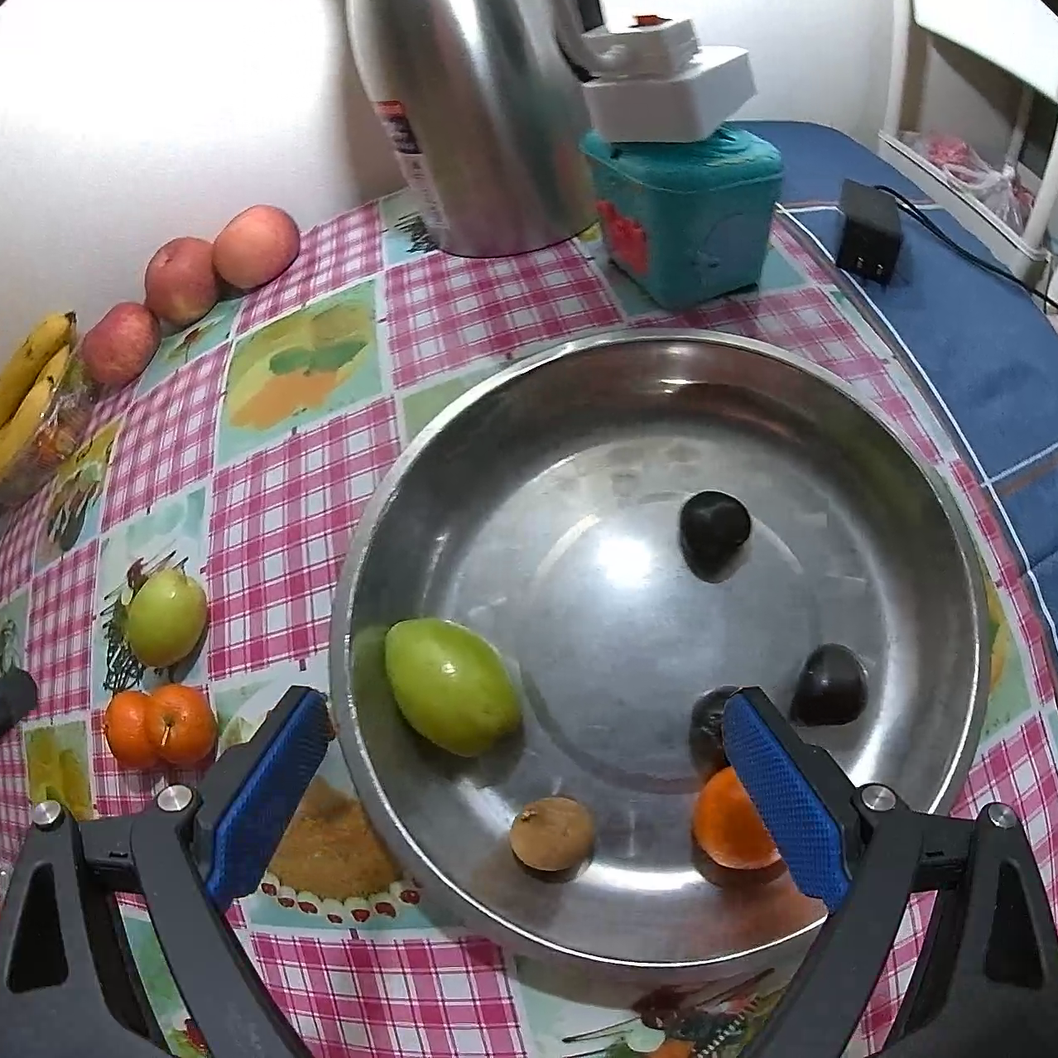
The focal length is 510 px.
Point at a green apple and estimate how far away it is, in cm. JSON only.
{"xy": [452, 685], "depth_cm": 15.4}
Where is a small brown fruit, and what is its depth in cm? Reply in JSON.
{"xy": [554, 828], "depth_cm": 14.3}
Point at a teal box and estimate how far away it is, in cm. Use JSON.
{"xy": [687, 211], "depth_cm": 17.4}
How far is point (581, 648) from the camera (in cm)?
18.5
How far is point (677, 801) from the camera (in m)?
0.157
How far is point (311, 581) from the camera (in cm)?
21.9
